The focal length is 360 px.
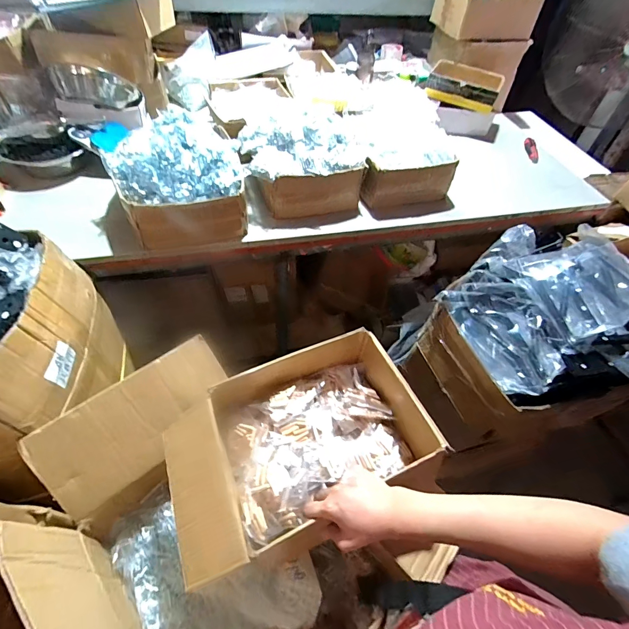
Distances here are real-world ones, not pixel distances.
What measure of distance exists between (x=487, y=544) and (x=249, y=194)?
0.957 metres

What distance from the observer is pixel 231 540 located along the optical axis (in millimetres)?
465

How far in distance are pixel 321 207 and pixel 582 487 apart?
159.4 cm

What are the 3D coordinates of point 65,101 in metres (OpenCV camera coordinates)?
(-0.701, -0.600, 1.004)

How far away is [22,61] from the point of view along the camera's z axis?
1.031 meters

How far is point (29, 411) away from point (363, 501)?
512 mm

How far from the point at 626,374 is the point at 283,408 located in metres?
0.707

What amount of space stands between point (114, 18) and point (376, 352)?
118.5cm

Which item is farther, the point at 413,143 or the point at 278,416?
the point at 413,143

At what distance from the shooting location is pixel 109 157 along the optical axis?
0.834 meters

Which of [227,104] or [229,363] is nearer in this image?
[227,104]

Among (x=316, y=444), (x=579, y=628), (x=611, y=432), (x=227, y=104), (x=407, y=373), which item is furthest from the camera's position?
(x=611, y=432)

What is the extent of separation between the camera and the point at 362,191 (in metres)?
0.993

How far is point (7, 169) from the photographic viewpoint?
975 mm

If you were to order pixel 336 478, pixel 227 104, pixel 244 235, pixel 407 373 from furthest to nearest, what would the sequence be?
pixel 227 104
pixel 407 373
pixel 244 235
pixel 336 478

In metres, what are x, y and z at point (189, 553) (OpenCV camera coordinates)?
(-0.173, 0.330, 0.491)

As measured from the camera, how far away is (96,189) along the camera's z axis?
3.389 ft

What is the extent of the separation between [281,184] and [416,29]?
153.3cm

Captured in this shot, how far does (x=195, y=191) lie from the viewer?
0.804 metres

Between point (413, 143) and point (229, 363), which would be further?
point (229, 363)

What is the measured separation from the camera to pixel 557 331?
787mm

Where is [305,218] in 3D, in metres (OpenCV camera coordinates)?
(-0.025, -0.272, 1.015)

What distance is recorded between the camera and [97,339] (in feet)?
2.444
